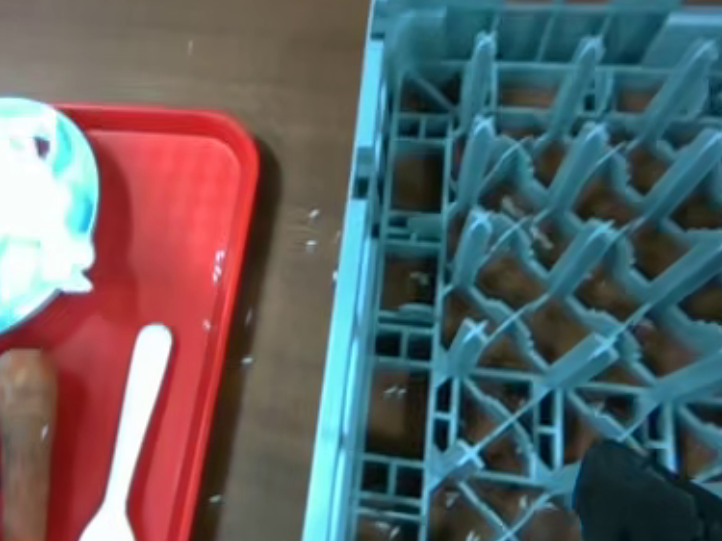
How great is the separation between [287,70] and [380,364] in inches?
8.88

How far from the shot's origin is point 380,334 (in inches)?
14.03

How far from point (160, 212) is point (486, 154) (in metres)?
0.21

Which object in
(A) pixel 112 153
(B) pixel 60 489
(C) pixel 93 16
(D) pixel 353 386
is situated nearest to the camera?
(D) pixel 353 386

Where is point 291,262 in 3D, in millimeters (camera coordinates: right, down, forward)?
(-44, -5, 390)

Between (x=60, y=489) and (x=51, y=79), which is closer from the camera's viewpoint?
(x=60, y=489)

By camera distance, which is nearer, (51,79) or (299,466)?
(299,466)

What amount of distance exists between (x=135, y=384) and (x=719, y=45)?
0.39 meters

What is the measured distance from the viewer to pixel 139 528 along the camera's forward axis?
0.33 meters

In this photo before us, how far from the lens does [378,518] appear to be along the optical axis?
329mm

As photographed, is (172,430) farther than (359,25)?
No

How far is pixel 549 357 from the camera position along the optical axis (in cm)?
36.0

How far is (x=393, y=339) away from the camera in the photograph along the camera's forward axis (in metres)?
0.36

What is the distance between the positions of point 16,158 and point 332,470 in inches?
11.53

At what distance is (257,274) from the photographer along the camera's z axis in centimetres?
38.7

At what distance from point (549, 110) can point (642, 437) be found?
0.636ft

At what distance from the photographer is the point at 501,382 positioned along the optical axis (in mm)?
349

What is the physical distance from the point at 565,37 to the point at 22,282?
36.8 cm

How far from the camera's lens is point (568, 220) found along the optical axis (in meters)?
0.38

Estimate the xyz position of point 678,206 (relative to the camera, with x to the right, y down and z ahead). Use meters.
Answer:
(0.183, -0.038, 0.386)

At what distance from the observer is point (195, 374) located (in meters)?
0.36

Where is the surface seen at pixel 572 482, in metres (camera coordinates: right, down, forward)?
(0.100, 0.101, 0.318)

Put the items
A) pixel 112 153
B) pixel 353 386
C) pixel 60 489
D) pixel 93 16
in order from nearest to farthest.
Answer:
1. pixel 353 386
2. pixel 60 489
3. pixel 112 153
4. pixel 93 16
